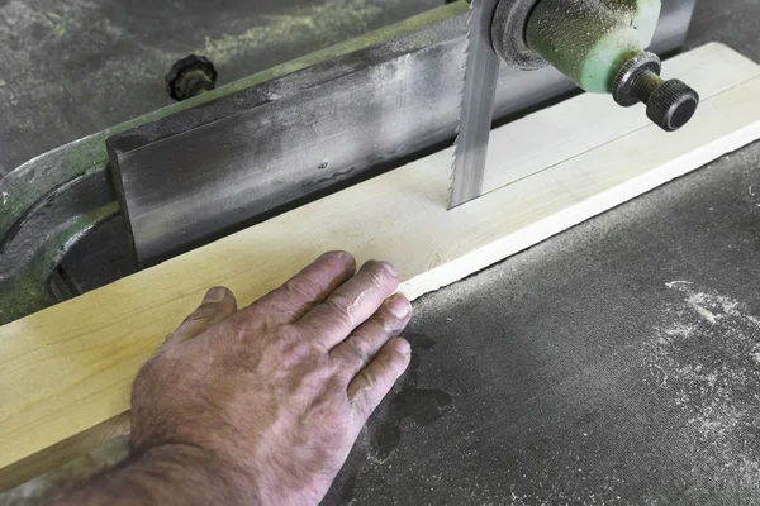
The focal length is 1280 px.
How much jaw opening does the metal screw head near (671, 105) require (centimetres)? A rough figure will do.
3 cm

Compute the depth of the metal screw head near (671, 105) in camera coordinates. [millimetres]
781 mm

